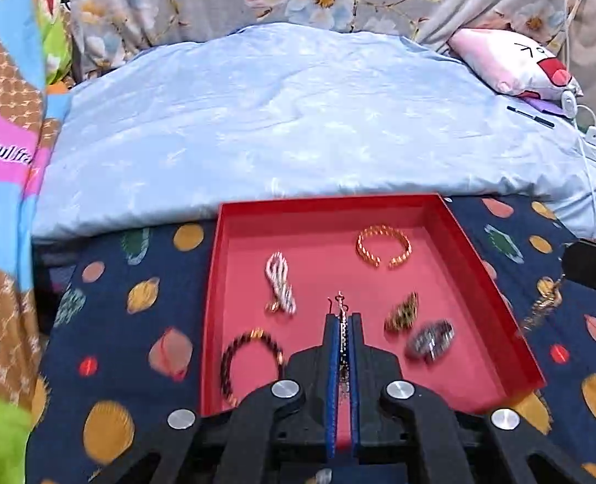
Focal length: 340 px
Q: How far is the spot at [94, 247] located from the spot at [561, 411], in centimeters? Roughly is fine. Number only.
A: 53
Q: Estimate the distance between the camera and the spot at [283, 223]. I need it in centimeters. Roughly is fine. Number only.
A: 36
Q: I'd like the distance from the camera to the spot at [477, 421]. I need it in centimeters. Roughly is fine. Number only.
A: 6
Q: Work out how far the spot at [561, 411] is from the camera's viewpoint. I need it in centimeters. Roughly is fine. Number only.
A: 20
